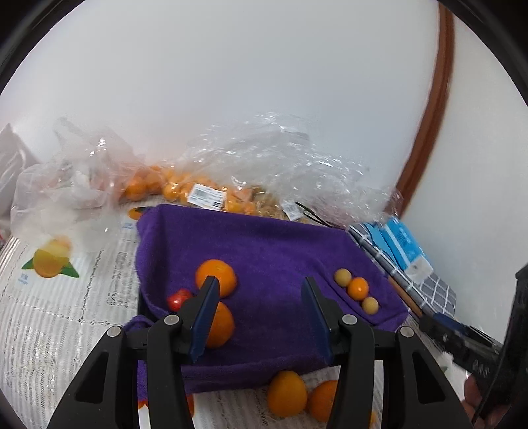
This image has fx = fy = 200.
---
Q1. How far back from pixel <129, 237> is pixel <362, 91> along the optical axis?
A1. about 165 mm

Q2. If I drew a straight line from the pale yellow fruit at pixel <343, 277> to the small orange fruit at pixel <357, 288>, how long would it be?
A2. about 26 mm

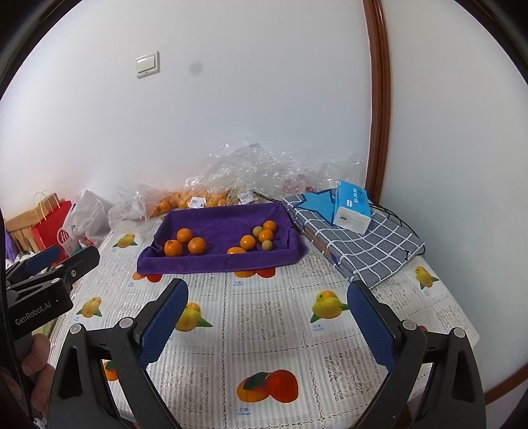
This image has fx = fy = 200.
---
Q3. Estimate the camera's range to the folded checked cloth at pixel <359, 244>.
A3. about 434 mm

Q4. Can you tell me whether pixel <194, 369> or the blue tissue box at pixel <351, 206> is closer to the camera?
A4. pixel <194, 369>

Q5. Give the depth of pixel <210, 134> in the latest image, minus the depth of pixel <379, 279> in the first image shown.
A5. 330 mm

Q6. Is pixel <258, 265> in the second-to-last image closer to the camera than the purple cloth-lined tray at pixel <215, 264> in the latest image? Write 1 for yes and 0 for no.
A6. 1

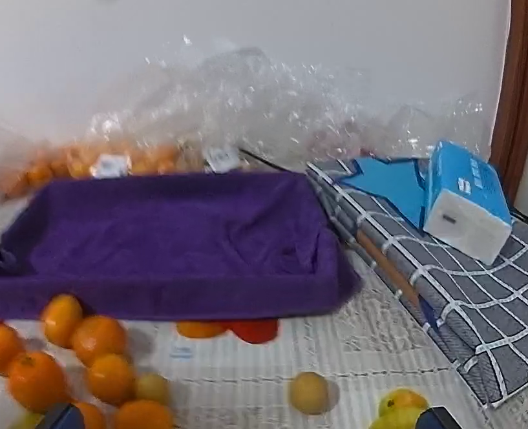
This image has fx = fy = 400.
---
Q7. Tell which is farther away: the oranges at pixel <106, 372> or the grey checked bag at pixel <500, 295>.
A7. the grey checked bag

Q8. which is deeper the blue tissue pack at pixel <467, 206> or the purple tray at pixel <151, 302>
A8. the blue tissue pack

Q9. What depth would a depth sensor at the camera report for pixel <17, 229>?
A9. about 379 mm

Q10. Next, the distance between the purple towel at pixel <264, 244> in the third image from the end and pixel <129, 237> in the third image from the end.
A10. about 193 mm

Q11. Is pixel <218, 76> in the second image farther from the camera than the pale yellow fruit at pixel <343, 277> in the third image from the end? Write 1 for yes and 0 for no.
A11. 1

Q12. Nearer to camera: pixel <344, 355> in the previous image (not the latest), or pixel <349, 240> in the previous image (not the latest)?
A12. pixel <344, 355> in the previous image (not the latest)

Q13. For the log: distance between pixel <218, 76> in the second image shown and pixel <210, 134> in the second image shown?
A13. about 205 mm

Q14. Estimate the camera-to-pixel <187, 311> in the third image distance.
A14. about 303 mm

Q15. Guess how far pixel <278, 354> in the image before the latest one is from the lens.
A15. about 255 mm

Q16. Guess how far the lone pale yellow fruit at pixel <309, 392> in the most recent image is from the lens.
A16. about 235 mm

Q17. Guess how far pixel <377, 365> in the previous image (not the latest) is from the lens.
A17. about 217 mm

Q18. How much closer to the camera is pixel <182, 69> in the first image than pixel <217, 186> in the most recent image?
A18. 205 mm

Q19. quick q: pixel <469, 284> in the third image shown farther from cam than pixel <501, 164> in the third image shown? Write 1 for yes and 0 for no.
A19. 0

